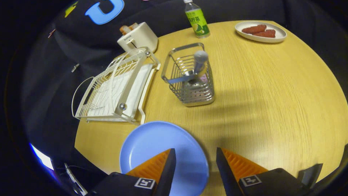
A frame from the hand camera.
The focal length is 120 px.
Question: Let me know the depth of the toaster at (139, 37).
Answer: about 0.41 meters

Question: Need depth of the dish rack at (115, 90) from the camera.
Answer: about 0.44 meters

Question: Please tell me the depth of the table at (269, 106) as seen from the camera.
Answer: about 0.16 meters

